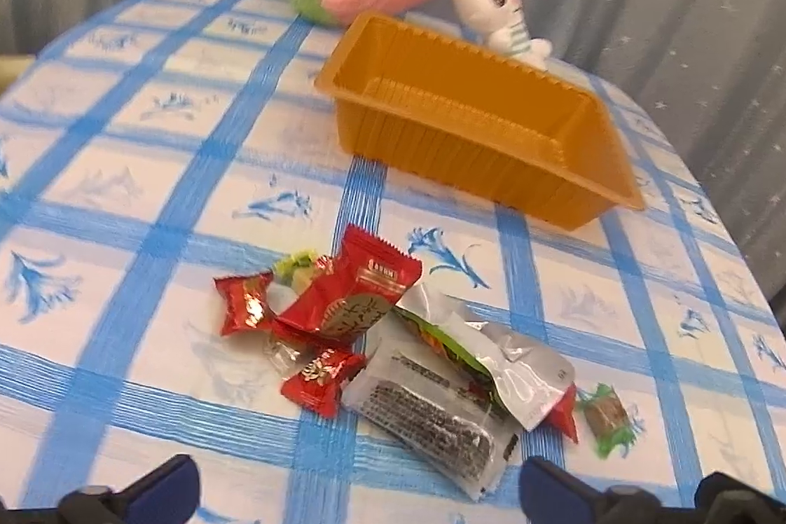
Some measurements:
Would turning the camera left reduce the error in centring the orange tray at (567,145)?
no
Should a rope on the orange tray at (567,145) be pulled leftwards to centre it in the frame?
yes
